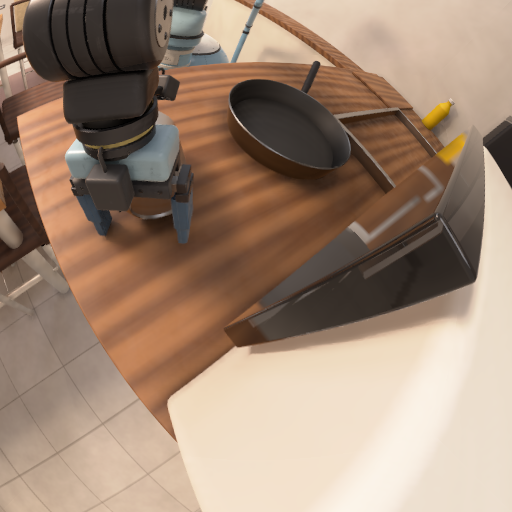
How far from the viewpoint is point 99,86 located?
122 mm

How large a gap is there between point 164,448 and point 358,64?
219.2 centimetres

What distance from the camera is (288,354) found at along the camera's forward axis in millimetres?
136

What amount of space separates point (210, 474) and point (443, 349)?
3.13 inches

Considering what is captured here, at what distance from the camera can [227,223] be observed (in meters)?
0.356

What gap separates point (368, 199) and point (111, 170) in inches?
19.17

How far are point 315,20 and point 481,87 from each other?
103.7cm

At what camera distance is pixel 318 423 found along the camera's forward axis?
0.060 m

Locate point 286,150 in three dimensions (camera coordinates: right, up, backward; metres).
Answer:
(0.057, 0.198, -0.458)

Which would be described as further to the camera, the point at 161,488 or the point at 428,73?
the point at 428,73

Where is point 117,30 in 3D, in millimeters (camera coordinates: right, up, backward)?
(-70, 113, -82)

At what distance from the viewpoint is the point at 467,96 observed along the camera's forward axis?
0.801m

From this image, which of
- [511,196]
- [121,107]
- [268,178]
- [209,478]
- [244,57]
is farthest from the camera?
[244,57]

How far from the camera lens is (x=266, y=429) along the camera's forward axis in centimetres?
7.4

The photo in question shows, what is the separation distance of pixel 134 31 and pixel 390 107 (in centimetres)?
107.9

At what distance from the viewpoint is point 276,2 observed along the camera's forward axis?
116.5cm

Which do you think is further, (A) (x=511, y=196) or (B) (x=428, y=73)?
(B) (x=428, y=73)

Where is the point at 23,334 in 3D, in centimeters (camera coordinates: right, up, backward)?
(-105.2, -35.5, -80.4)

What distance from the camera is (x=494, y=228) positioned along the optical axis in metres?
0.097

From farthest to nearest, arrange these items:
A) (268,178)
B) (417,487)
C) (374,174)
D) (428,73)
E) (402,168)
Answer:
(428,73)
(402,168)
(374,174)
(268,178)
(417,487)

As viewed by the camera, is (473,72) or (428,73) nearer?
(473,72)

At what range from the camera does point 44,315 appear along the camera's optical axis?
882mm

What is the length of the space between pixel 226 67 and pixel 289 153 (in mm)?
317
